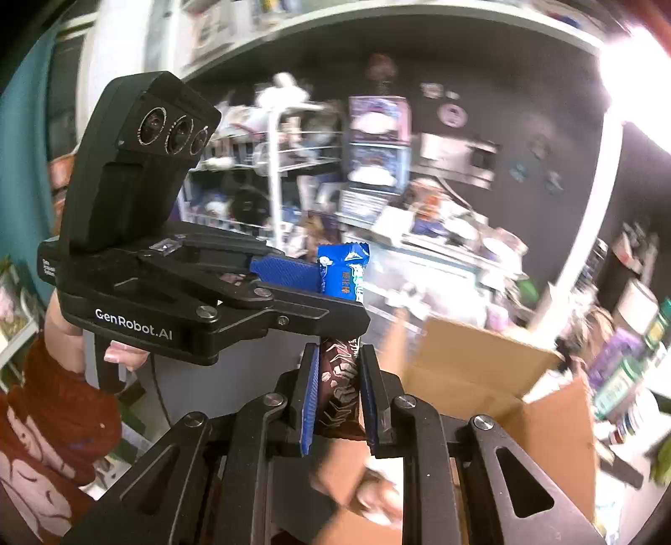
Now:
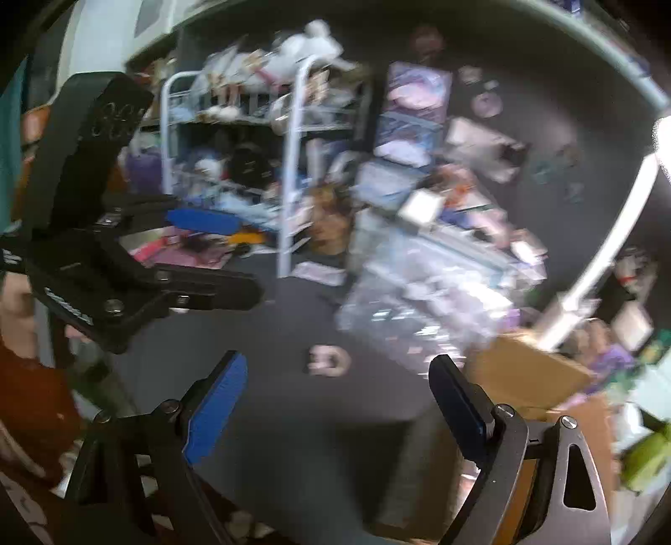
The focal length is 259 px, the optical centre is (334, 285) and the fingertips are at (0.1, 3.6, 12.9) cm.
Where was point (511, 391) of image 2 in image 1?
[472, 379]
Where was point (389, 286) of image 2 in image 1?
[373, 296]
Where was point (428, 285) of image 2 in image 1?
[404, 291]
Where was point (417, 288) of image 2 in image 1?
[396, 295]
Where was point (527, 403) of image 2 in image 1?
[493, 392]
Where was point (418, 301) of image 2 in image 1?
[398, 308]
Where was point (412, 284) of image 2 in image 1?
[391, 292]
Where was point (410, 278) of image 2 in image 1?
[388, 287]
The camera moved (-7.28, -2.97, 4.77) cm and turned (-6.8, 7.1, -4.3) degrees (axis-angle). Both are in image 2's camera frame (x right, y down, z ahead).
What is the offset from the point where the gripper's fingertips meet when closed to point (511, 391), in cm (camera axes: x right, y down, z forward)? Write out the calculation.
Match in image 1: (472, 379)
Lens distortion: too large to triangulate
Depth by eye ≈ 18.7 cm
Right of the camera ≈ 16.7 cm
Down from the camera ≈ 10.1 cm
Offset = (right, down, depth) - fingertips = (16.7, 10.1, 18.7) - (0.1, 3.6, 12.9) = (16.6, 6.5, 5.8) cm
Between the fingers? no
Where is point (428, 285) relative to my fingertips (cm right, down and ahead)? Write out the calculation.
Match in image 1: (404, 291)
Lens distortion: small
Corrected for the turn = (404, 291) rotated by (6.8, -7.1, 4.3) degrees = (371, 264)
Disparity in x = 371 - 428 = -57 px
Pixels from centre = 371 - 334 = 37 px
Depth = (focal length · move right - pixels from centre · move ahead) / disparity = (259 · (-7.28) - 37 · 4.77) / (-57) = (-1885.52 - 176.49) / (-57) = -2062.01 / (-57) = 36.2 cm
Right of the camera ≈ 13.7 cm
Down from the camera ≈ 0.0 cm
Offset = (right, down, depth) - fingertips = (13.7, 0.0, 36.2) - (0.1, 3.6, 12.9) = (13.6, -3.6, 23.3) cm
Between the fingers? no
